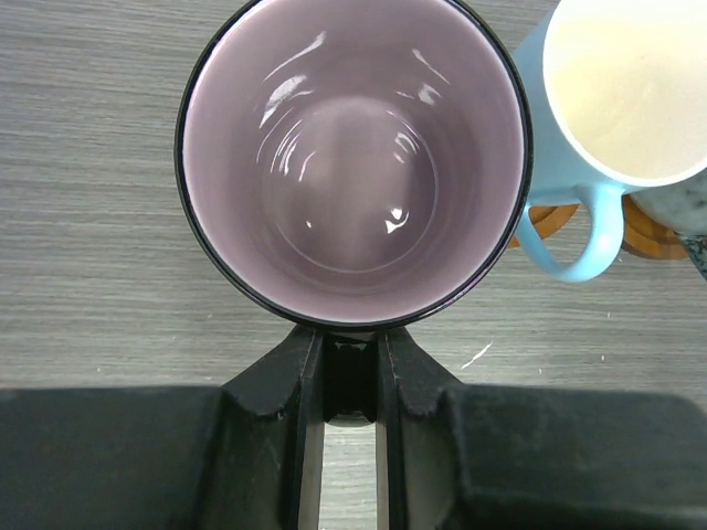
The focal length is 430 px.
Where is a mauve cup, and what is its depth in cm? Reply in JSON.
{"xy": [351, 149], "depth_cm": 14.2}
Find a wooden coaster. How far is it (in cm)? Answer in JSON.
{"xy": [548, 220], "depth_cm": 25.6}
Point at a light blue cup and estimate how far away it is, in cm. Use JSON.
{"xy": [568, 176], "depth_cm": 16.6}
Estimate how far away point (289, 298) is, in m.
0.109
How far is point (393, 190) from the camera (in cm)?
14.4
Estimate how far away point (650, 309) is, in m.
0.275
